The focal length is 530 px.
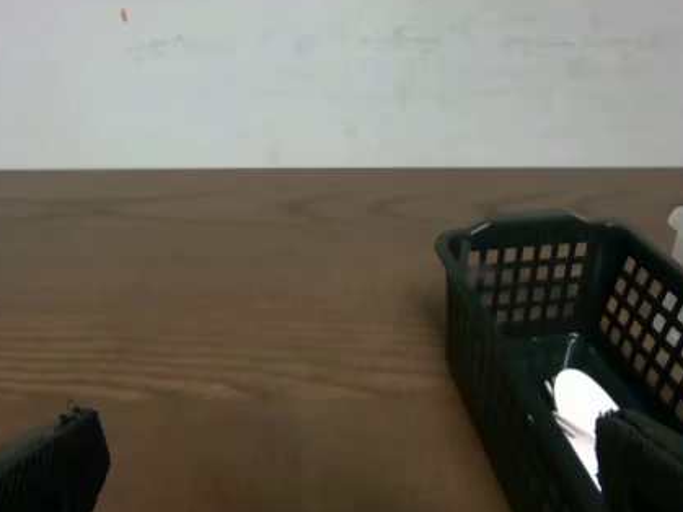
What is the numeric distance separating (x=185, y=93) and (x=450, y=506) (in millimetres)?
490

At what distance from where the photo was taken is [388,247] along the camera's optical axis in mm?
472

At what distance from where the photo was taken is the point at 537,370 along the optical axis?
0.339 metres

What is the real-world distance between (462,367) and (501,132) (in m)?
0.370

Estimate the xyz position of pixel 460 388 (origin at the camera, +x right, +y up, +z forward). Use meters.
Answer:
(0.072, -0.081, 0.323)

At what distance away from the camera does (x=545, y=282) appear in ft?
1.121

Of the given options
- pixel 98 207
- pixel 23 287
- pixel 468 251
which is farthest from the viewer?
pixel 98 207

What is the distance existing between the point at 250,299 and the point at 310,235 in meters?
0.106

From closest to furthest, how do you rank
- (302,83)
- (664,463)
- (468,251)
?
(664,463)
(468,251)
(302,83)

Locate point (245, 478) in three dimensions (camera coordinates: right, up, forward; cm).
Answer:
(-5.0, -11.6, 27.7)

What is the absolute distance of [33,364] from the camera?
1.138ft

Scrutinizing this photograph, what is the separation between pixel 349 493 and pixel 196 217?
0.328 metres

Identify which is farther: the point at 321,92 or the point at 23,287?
the point at 321,92

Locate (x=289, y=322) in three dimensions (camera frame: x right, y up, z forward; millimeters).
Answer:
(-38, -48, 384)

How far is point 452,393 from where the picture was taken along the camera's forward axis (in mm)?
327

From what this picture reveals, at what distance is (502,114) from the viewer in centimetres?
58.7

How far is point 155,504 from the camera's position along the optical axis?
264 mm

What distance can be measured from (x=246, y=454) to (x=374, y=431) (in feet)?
0.236

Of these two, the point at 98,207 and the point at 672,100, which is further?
the point at 672,100

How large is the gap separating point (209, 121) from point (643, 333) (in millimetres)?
474

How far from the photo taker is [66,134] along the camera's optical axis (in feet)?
1.968

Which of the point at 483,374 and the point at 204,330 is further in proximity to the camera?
the point at 204,330

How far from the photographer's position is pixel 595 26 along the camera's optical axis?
539 mm
